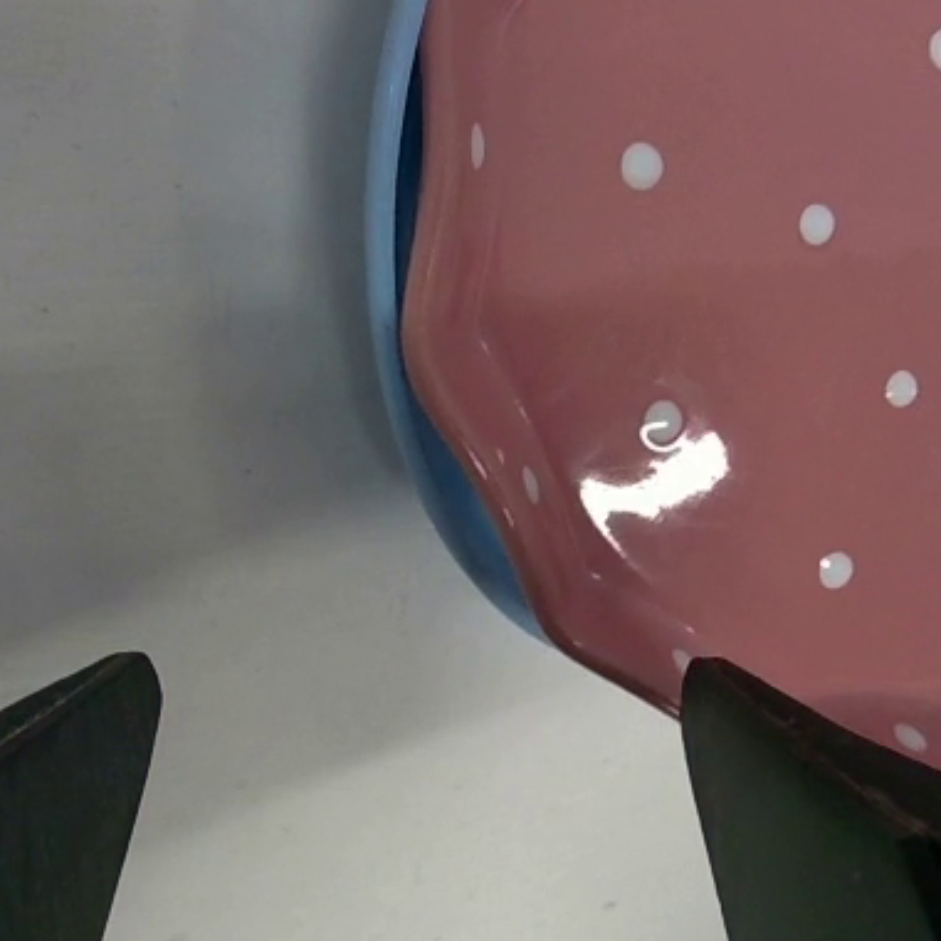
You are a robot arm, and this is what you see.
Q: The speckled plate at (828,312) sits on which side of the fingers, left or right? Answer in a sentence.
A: To reach the speckled plate at (828,312), the hand has to go right.
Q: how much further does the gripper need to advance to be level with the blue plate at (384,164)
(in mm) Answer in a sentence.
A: The forward distance from the fingertips along the tool axis to the blue plate at (384,164) is 40 millimeters.
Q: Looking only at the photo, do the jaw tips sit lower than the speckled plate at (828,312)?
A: Yes.
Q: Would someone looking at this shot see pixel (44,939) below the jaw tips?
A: Yes.
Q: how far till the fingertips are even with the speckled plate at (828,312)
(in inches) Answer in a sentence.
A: Measured along the approach axis, the fingertips are short of the speckled plate at (828,312) by 2.4 inches.
